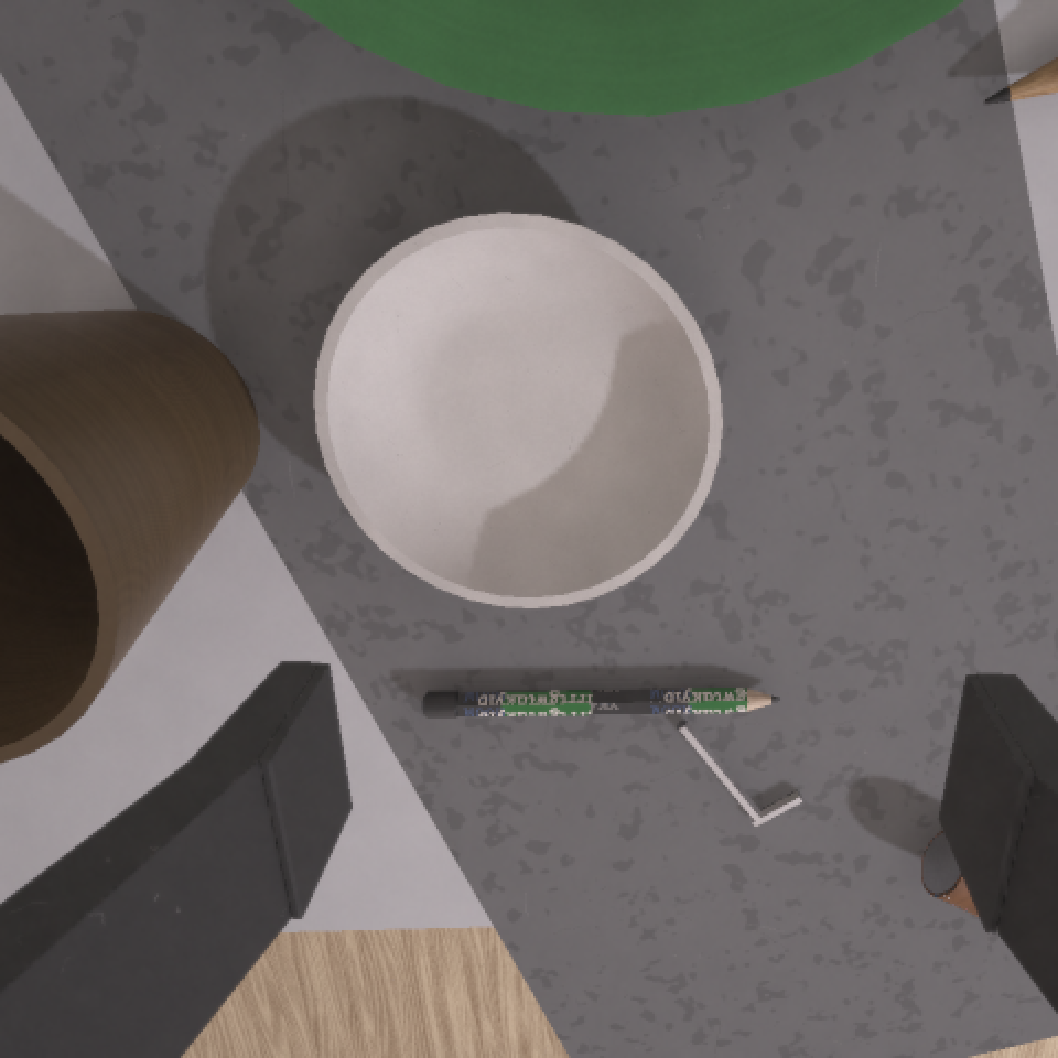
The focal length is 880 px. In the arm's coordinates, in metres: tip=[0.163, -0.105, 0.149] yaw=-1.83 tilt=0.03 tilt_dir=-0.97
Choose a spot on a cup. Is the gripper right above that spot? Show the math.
Cup: at (124, 479)
Going straight down, the gripper lands at: (641, 421)
Offset right in the picture: about -0.090 m
Offset up in the picture: about 0.008 m (as if seen from straight overhead; perspective puts the point's pixel below the landing spot)
Picture right, in the arm's axes = (cos(yaw), sin(yaw)) = (cos(-1.83), sin(-1.83)) = (-0.256, -0.967)
Picture up, in the arm's axes = (-sin(yaw), cos(yaw)) = (0.967, -0.256)
Move = offset right * picture right + offset up * picture up = -0.090 * (-0.256, -0.967) + 0.008 * (0.967, -0.256) = (0.031, 0.085) m
Target = tip + move = (0.163, -0.105) + (0.031, 0.085) = (0.194, -0.020) m
Length of the move = sqrt(0.031^2 + 0.085^2) = 0.090 m
Lined up (within 0.02 m)? 0.090 >= 0.02, so no
